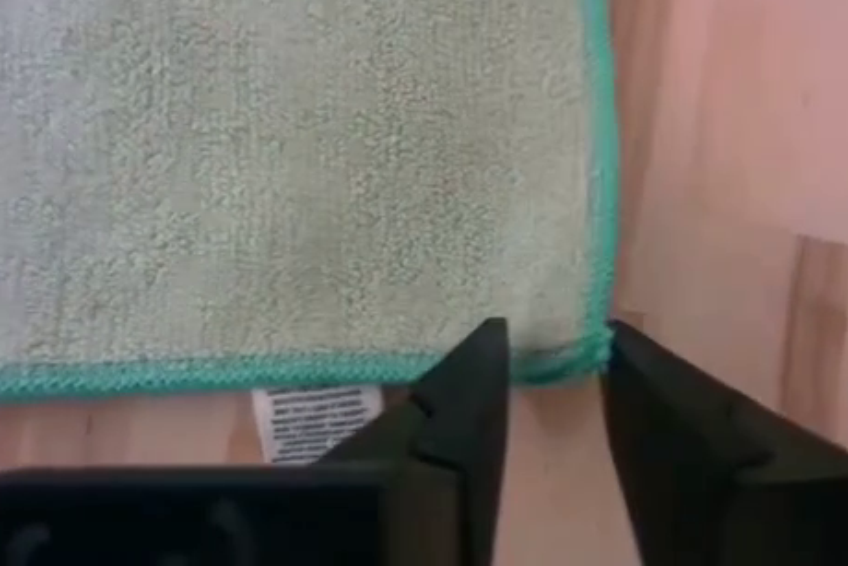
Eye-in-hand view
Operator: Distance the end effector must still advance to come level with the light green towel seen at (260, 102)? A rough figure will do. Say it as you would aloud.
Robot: Forty-two millimetres.
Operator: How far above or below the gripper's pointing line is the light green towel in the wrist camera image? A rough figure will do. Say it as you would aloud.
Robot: Thirty-nine millimetres up.
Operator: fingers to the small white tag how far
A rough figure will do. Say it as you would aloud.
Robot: Fifty-nine millimetres.
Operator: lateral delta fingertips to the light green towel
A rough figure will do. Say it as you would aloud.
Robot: Sixty-five millimetres to the left.
